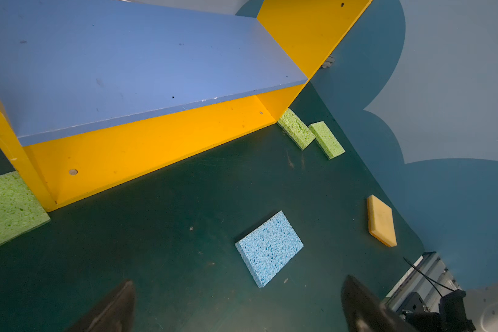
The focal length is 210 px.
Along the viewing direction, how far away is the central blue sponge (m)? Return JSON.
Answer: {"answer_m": 0.36}
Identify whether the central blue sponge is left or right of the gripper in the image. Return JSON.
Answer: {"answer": "right"}
